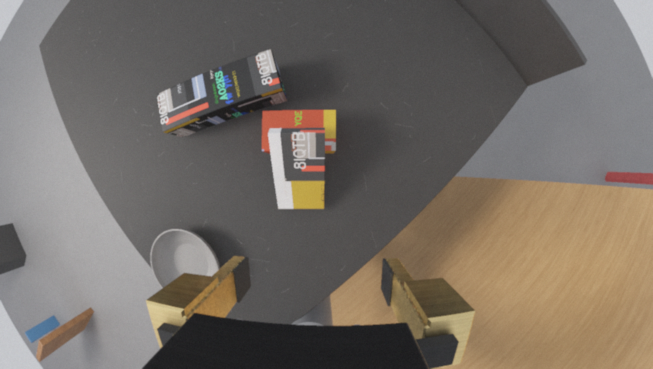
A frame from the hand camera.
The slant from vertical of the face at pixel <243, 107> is 0 degrees.
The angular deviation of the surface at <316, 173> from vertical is 53 degrees.
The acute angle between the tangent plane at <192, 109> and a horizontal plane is 0 degrees.
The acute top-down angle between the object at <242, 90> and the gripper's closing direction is 16 degrees.
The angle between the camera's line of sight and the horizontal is 87 degrees.
